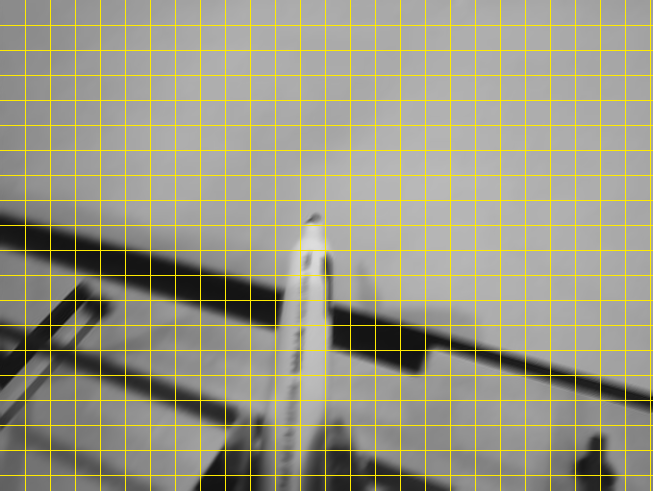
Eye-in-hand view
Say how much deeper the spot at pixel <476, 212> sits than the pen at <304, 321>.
19.4 centimeters.

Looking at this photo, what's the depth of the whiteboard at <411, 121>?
32.8 centimeters.

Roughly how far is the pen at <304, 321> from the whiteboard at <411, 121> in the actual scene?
24.4 centimeters.

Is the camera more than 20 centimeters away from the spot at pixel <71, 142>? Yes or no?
Yes.

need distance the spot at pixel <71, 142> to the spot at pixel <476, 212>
44.1 centimeters.

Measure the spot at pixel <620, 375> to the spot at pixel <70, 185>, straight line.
53.7 centimeters.

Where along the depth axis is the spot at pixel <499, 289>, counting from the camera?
31.2 centimeters.

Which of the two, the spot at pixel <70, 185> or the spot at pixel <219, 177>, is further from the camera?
The spot at pixel <70, 185>.

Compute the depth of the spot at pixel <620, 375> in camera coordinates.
29.5 centimeters.

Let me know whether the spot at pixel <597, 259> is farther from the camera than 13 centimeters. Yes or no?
Yes.

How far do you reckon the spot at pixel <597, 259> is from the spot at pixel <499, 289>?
6.0 centimeters.

